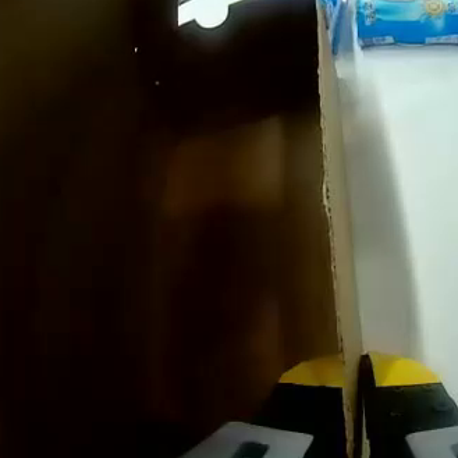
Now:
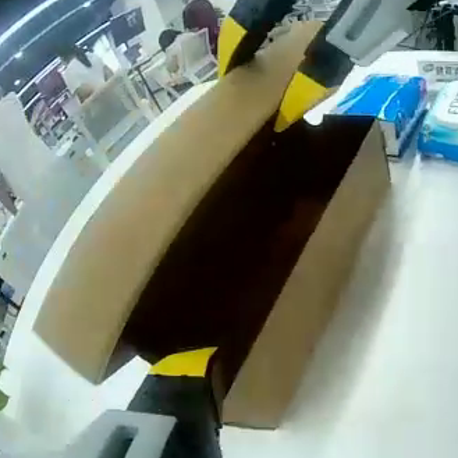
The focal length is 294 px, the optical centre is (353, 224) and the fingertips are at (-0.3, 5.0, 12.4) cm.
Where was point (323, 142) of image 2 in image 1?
[236, 41]
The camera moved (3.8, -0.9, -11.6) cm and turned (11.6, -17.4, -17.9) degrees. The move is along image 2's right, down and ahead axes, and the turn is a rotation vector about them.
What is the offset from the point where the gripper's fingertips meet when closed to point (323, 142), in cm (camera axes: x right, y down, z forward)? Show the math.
Match in image 1: (236, 41)
Lens distortion: too large to triangulate
Estimated depth ≈ 31.8 cm
Right of the camera ≈ -3.4 cm
Down from the camera ≈ -9.2 cm
Offset = (right, down, depth) - fingertips = (-3.4, -9.2, 31.8) - (-0.3, 5.0, 12.4) = (-3.1, -14.2, 19.4) cm
Between the fingers? no
